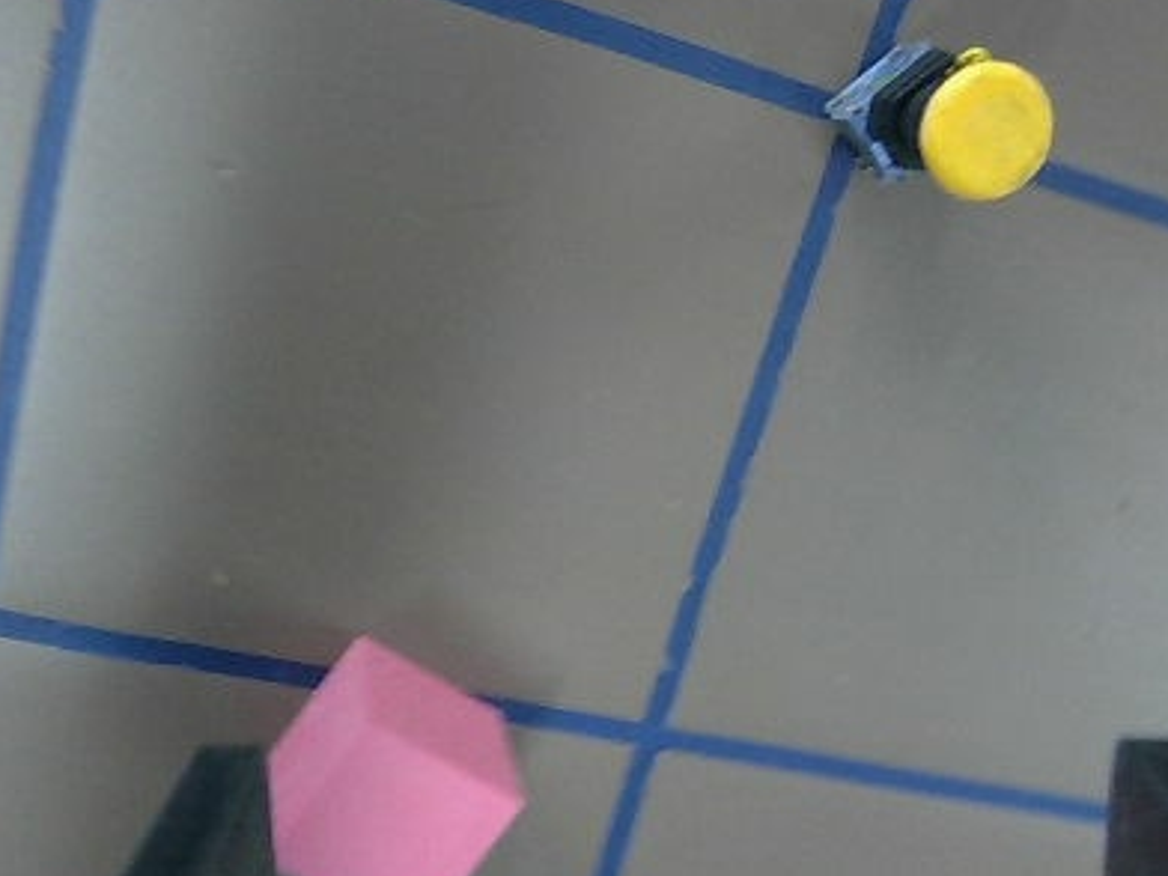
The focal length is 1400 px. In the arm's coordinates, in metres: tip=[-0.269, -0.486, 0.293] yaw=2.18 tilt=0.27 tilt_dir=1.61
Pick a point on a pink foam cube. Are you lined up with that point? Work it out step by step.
Pink foam cube: at (394, 773)
Spot straight below the gripper: (422, 228)
Error right in the picture: about -0.023 m
Error up in the picture: about -0.159 m
Picture right, in the arm's axes = (cos(yaw), sin(yaw)) = (cos(2.18), sin(2.18)) = (-0.572, 0.820)
Picture up, in the arm's axes = (-sin(yaw), cos(yaw)) = (-0.820, -0.572)
Move = error right * picture right + error up * picture up = -0.023 * (-0.572, 0.820) + (-0.159) * (-0.820, -0.572) = (0.144, 0.072) m
Goal = tip + move = (-0.269, -0.486) + (0.144, 0.072) = (-0.125, -0.414) m
Distance to move = sqrt(0.144^2 + 0.072^2) = 0.161 m
Lined up (within 0.02 m)? 0.161 >= 0.02, so no
